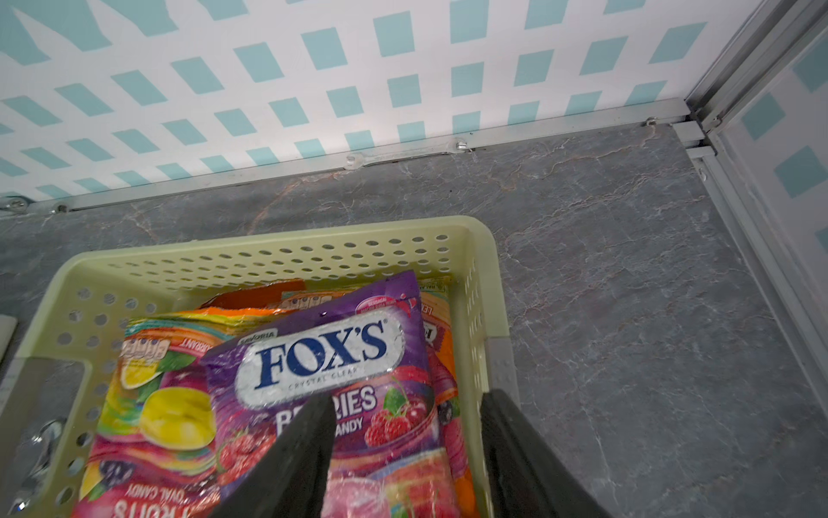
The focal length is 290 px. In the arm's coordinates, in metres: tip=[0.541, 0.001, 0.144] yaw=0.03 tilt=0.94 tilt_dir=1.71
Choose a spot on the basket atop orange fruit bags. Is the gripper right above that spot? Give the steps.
Basket atop orange fruit bags: at (165, 404)
Going straight down, the gripper lands at: (430, 413)
Offset right in the image ~ -0.165 m
Offset up in the image ~ 0.003 m
Image right, in the arm's axes = (cos(yaw), sin(yaw)) = (cos(0.03), sin(0.03)) = (1.000, 0.030)
Image up, in the arm's axes = (-sin(yaw), cos(yaw)) = (-0.030, 1.000)
Move = offset right * image right + offset up * image up = -0.165 * (1.000, 0.030) + 0.003 * (-0.030, 1.000) = (-0.165, -0.002) m
Target = tip + move = (0.541, 0.001) + (-0.165, -0.002) = (0.376, -0.001) m
Distance to move = sqrt((-0.165)**2 + (-0.002)**2) = 0.165 m
Lined up (within 0.02 m)? 0.165 >= 0.02, so no
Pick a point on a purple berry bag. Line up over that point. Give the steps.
Purple berry bag: at (322, 359)
Going straight down, the gripper lands at: (430, 413)
Offset right in the image ~ -0.060 m
Offset up in the image ~ 0.026 m
Image right, in the arm's axes = (cos(yaw), sin(yaw)) = (cos(0.03), sin(0.03)) = (1.000, 0.030)
Image up, in the arm's axes = (-sin(yaw), cos(yaw)) = (-0.030, 1.000)
Move = offset right * image right + offset up * image up = -0.060 * (1.000, 0.030) + 0.026 * (-0.030, 1.000) = (-0.061, 0.024) m
Target = tip + move = (0.541, 0.001) + (-0.061, 0.024) = (0.480, 0.025) m
Distance to move = sqrt((-0.061)**2 + 0.024**2) = 0.066 m
Lined up to begin with (within 0.02 m)? 0.066 >= 0.02, so no
